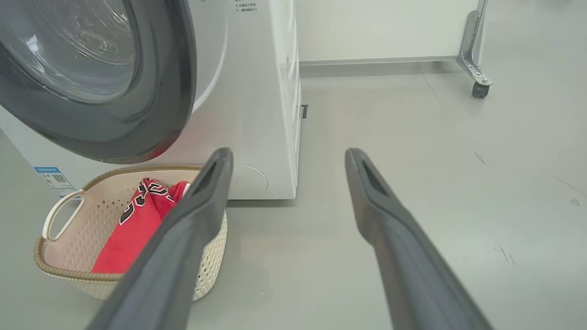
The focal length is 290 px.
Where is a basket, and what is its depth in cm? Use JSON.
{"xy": [65, 252], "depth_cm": 48.3}
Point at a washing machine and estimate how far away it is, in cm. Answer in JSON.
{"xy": [177, 43], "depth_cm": 31.1}
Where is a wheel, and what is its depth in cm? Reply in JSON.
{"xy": [479, 88], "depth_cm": 89.7}
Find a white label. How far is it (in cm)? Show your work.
Location: (50, 173)
Edge pixels: (44, 167), (68, 193)
Apparent size = √((68 - 44)² + (193 - 167)²) = 35 px
True size ≈ 8.1 cm
Depth = focal length · true size / apparent size = 290 · 8.1 / 35 = 67.1 cm
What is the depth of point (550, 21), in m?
1.392
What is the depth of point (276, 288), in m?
0.512
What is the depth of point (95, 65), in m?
0.499
